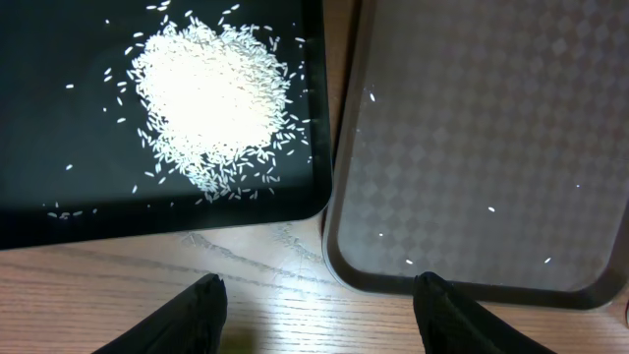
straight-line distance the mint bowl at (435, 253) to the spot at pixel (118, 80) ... not in frame
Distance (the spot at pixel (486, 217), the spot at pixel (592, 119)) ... 12.7cm
